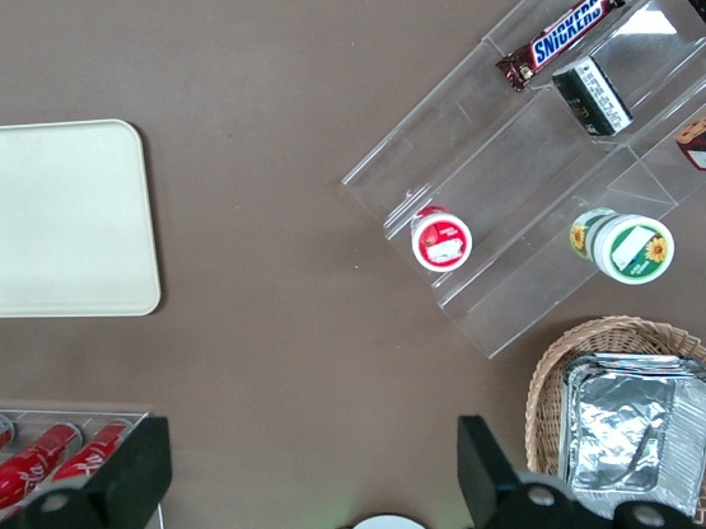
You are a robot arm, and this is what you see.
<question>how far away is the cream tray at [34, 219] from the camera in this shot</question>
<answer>63.7 cm</answer>
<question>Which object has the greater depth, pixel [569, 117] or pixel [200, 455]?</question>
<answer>Pixel [200, 455]</answer>
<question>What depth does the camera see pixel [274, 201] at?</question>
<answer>60.7 cm</answer>
